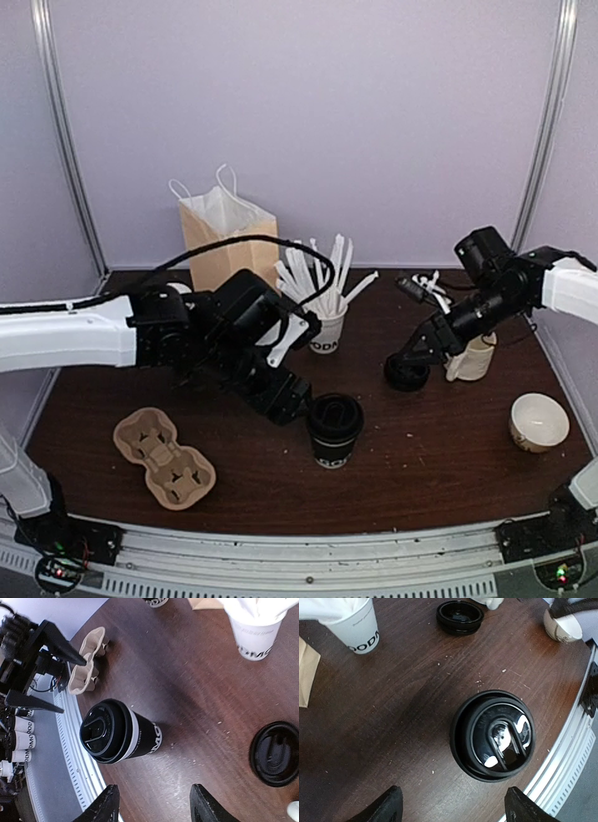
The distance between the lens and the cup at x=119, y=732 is 18.2 centimetres.
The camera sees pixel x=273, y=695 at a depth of 20.4 centimetres.
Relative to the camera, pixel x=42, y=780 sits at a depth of 47.9 centimetres.
